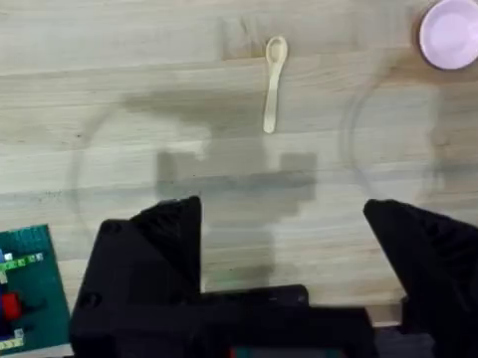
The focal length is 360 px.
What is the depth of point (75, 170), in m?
0.438
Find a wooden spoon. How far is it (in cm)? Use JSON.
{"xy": [273, 84], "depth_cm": 42.8}
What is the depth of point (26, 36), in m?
0.412
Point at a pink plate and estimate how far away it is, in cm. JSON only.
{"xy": [454, 34], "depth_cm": 42.1}
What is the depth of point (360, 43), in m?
0.425
